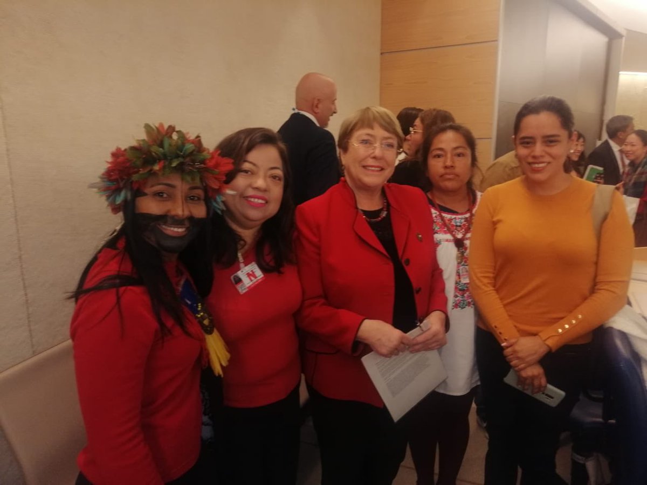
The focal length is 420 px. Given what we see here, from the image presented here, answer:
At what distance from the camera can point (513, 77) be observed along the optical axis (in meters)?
4.54

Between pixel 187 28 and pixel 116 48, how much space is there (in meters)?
0.55

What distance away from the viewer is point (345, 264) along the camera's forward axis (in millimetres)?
1390

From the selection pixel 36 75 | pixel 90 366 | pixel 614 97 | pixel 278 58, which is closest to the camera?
pixel 90 366

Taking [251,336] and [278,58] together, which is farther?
[278,58]

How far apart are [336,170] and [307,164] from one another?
0.19 m

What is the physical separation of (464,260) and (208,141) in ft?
5.43

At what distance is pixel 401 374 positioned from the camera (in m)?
1.45

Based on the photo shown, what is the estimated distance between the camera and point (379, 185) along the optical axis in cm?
149

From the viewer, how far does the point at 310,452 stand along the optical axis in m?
2.45

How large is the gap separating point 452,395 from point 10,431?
61.5 inches

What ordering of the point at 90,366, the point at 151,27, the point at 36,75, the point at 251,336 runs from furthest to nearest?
1. the point at 151,27
2. the point at 36,75
3. the point at 251,336
4. the point at 90,366

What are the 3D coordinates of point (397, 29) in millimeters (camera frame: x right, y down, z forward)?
(805, -2310, 4609)

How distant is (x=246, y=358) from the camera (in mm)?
1330

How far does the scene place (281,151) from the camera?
4.59 feet

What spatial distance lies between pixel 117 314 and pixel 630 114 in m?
8.96

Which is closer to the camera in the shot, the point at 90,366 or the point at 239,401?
the point at 90,366

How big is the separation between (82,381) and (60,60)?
1354 mm

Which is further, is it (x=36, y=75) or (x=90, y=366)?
(x=36, y=75)

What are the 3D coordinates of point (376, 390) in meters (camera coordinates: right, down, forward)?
(0.18, 0.50, 1.44)

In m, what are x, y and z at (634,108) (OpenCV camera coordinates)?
(5.48, -2.37, 7.49)

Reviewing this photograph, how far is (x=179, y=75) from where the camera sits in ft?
7.50

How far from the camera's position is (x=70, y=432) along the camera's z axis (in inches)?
59.1
